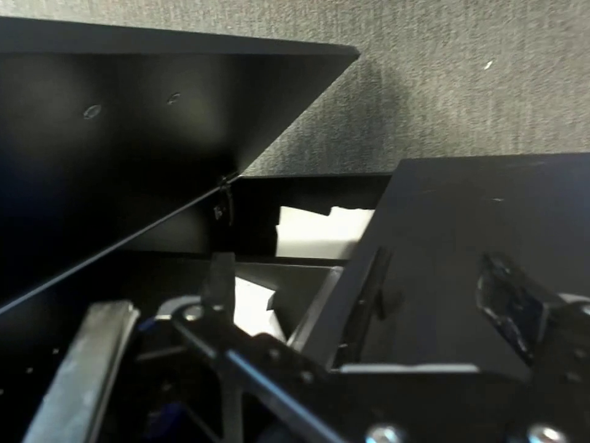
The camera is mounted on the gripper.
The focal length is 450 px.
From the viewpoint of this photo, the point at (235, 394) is four inches away.
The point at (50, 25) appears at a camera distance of seven inches.
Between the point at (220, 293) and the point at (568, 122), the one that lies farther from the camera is the point at (568, 122).
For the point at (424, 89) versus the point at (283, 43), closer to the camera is the point at (283, 43).
